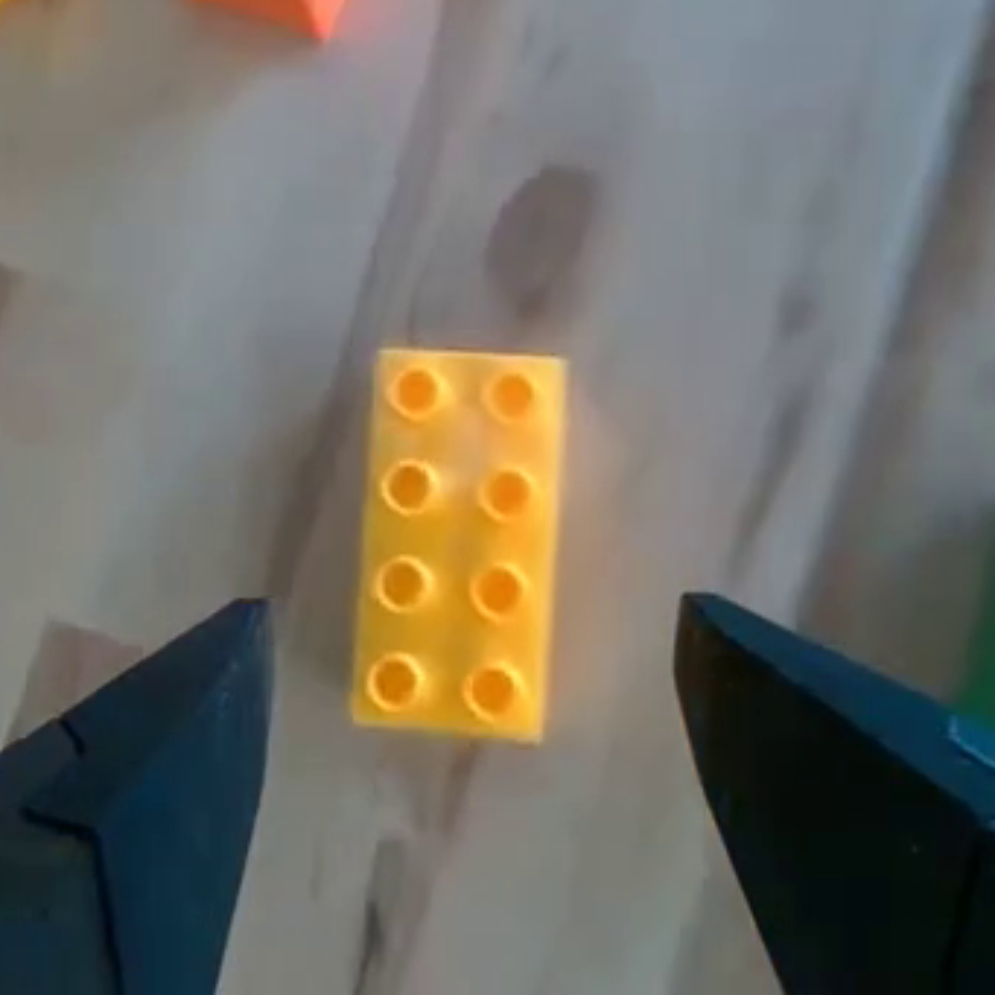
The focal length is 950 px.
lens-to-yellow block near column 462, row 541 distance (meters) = 0.160
